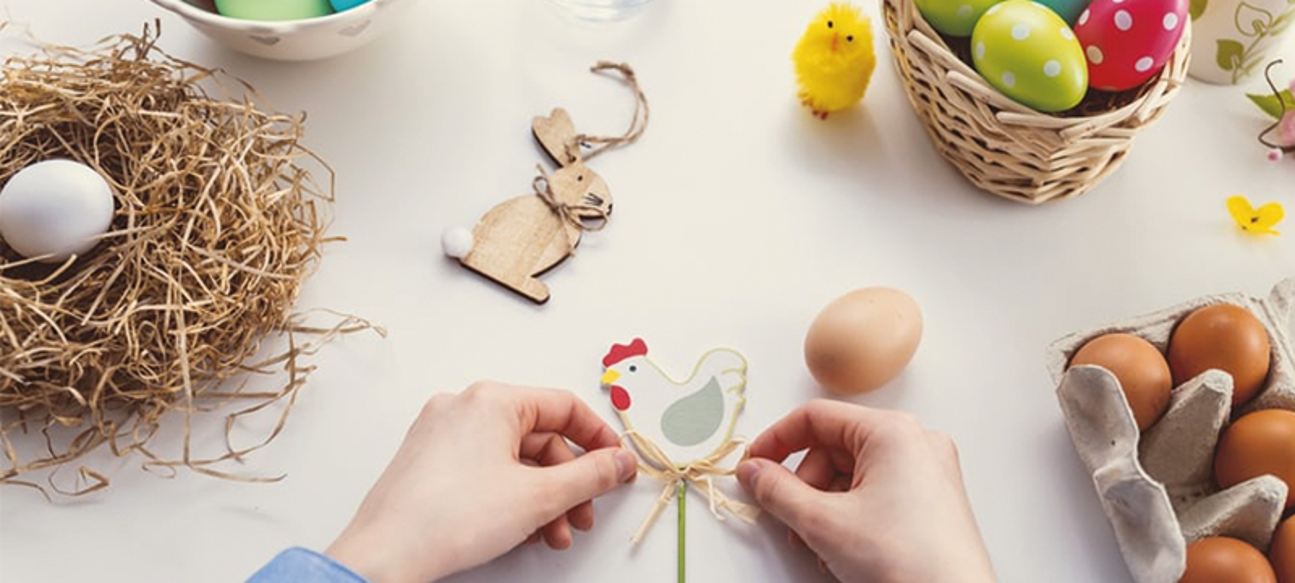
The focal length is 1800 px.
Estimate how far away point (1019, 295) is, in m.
0.83
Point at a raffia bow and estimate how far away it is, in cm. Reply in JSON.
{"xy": [688, 476], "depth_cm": 77.4}
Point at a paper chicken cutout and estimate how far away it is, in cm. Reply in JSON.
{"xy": [680, 426], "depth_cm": 79.0}
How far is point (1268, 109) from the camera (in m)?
0.88
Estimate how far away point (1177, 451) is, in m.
0.75
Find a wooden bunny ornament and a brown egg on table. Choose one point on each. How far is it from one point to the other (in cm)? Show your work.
Wooden bunny ornament: at (547, 208), depth ≈ 84.3 cm
Brown egg on table: at (863, 339), depth ≈ 77.0 cm
Offset across the image ≈ 15.1 cm
Depth offset = 84.3 - 77.0 = 7.3 cm
Distance = √(offset across the image² + depth offset²) = √(15.1² + 7.3²) = 16.8 cm
